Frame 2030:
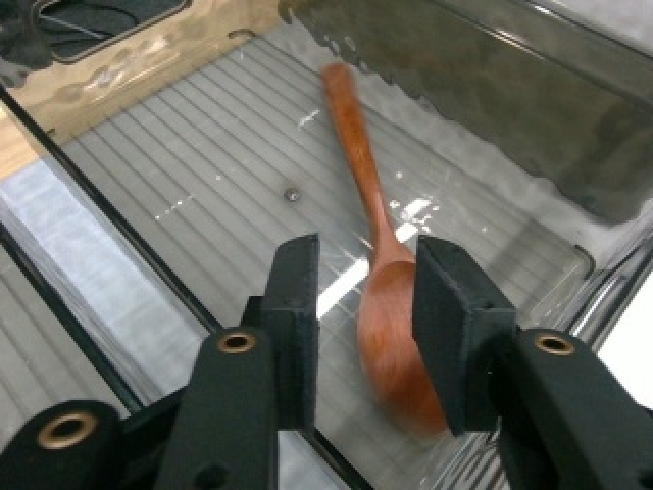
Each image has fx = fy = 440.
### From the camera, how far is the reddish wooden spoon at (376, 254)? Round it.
Approximately 8 inches

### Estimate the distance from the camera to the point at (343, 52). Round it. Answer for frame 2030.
Approximately 10 inches

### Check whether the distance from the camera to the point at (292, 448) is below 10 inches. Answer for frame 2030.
Yep

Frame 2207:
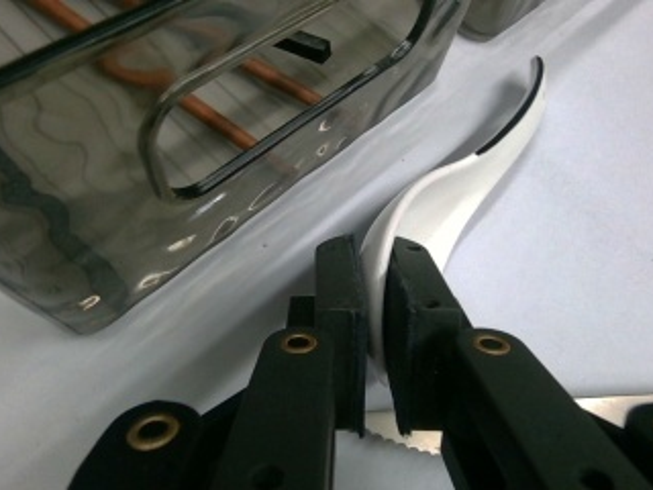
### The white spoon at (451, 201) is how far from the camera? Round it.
Approximately 5 inches

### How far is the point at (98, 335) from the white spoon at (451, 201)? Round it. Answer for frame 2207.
Approximately 4 inches

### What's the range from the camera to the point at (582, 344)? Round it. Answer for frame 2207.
Approximately 5 inches

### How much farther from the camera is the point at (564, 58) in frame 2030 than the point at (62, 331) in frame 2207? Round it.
2 inches

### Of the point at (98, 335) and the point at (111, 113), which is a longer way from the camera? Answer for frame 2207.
The point at (98, 335)

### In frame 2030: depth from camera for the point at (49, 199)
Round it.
Approximately 9 inches

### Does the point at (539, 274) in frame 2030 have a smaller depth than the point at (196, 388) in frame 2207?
Nope

